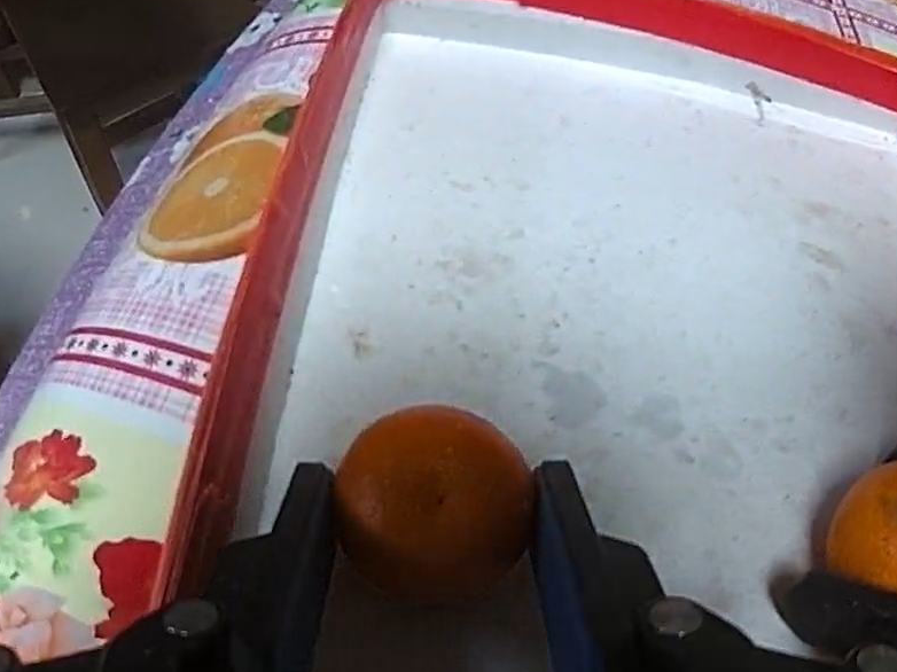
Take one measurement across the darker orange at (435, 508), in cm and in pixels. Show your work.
Actual span ≈ 3.3 cm
Opposite edges: (435, 405), (435, 604)
Span in pixels = 604 − 405 = 199 px
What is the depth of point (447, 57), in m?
0.208
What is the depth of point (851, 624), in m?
0.101
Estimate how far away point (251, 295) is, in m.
0.127
